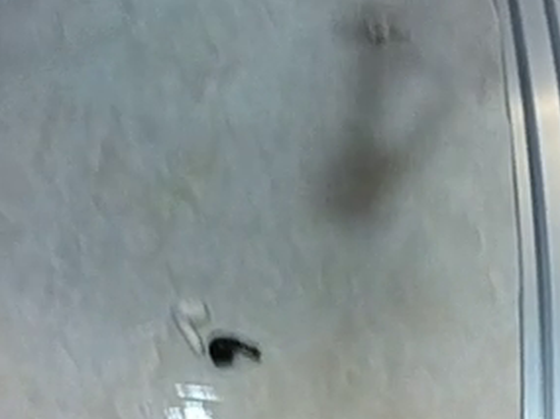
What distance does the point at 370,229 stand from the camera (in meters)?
0.41

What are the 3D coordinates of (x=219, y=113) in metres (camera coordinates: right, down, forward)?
(-0.042, -0.066, 0.458)

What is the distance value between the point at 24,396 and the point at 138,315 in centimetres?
9.0

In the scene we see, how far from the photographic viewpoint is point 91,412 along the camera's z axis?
380 mm

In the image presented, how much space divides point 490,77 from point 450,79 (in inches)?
1.15

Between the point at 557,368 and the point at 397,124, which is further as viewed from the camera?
the point at 397,124

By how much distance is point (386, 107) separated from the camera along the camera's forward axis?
1.478 ft

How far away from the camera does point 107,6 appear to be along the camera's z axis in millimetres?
505

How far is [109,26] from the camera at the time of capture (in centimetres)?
49.7

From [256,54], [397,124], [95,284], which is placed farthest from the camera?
[256,54]

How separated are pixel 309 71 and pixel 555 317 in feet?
0.77

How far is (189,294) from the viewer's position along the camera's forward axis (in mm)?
407

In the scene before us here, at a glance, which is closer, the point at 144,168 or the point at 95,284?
the point at 95,284

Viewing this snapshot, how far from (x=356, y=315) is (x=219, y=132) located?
15.5cm

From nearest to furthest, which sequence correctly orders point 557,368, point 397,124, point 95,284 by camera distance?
point 557,368
point 95,284
point 397,124

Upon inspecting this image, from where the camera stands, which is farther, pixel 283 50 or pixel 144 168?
pixel 283 50

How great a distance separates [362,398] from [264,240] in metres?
0.11

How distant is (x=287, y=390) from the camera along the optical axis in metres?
0.38

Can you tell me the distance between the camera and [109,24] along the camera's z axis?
0.50m

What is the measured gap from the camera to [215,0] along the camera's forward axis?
49.9cm

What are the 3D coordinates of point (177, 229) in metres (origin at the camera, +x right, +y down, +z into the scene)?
(-0.065, 0.013, 0.424)

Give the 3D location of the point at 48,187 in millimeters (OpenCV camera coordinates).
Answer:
(-160, -13, 443)

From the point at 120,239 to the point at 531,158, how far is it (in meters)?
0.28
